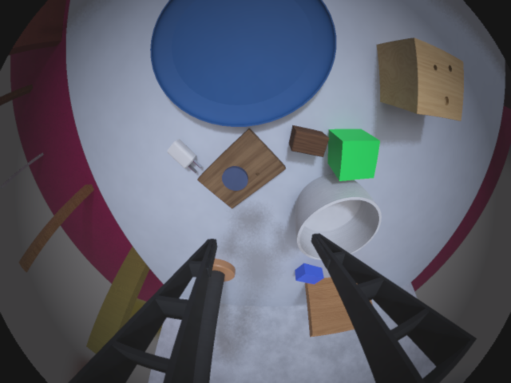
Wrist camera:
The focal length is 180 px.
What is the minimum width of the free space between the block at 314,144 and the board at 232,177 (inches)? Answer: 1
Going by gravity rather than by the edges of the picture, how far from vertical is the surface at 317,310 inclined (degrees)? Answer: 0
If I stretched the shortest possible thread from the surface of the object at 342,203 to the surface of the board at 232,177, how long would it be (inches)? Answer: 2
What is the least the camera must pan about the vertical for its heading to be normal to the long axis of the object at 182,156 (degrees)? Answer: 49
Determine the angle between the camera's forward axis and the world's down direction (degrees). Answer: 35
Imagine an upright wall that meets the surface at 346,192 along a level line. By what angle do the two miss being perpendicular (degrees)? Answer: 89
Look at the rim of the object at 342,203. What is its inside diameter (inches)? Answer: 5
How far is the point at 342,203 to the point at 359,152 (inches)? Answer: 5
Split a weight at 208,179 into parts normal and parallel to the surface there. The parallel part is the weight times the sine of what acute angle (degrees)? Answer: 0
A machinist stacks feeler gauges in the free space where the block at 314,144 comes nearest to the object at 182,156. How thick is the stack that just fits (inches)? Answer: 5
